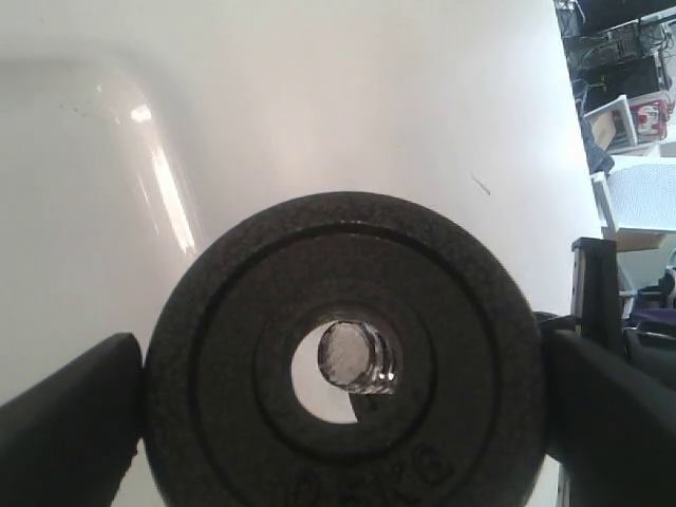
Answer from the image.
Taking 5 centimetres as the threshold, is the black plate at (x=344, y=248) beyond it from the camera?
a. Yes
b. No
a. Yes
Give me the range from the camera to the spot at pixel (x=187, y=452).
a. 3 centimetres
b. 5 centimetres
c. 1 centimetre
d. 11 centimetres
d. 11 centimetres
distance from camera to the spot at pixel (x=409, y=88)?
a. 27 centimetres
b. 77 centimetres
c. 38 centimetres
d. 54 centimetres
c. 38 centimetres
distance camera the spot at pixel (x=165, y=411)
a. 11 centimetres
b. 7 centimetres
a. 11 centimetres
